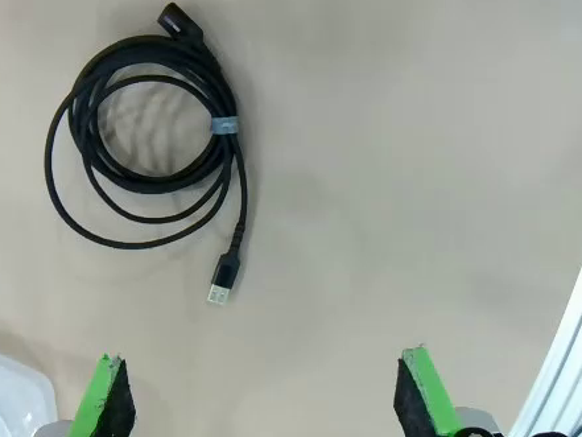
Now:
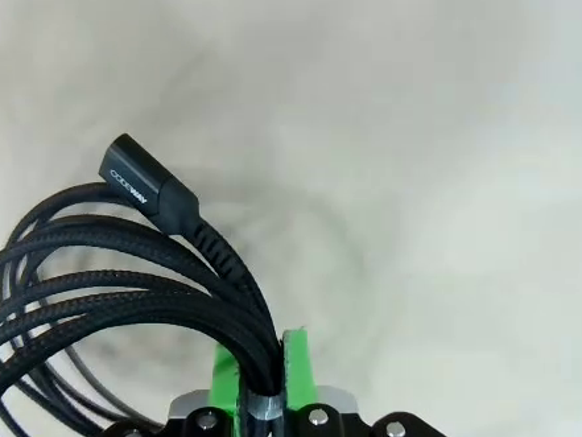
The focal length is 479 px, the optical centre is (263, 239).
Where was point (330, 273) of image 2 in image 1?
[317, 111]
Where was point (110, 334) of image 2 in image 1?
[170, 154]
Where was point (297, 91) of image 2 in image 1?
out of view
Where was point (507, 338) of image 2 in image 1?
[456, 176]
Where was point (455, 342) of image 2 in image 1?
[413, 173]
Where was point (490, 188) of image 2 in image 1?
[424, 58]
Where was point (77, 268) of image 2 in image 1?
[156, 106]
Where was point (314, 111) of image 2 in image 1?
[306, 10]
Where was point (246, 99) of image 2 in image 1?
[266, 4]
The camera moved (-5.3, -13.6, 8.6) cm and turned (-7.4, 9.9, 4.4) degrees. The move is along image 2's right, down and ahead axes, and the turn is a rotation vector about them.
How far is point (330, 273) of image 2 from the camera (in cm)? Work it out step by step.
Match in image 1: (317, 111)
Lens distortion: small
With the camera's turn undone = (317, 111) rotated by (7.4, -9.9, -4.4) degrees = (222, 42)
Parallax in y = 42 - 273 = -231 px
Pixels from centre = 42 - 239 = -197 px
Depth = (focal length * move down - pixels from centre * move ahead) / parallax = (479 * (-13.6) - (-197) * 8.6) / (-231) = (-6514.4 - (-1694.2)) / (-231) = -4820.2 / (-231) = 20.9 cm
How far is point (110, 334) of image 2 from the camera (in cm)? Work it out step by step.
Match in image 1: (170, 154)
Lens distortion: too large to triangulate
Estimated depth ~ 21.2 cm
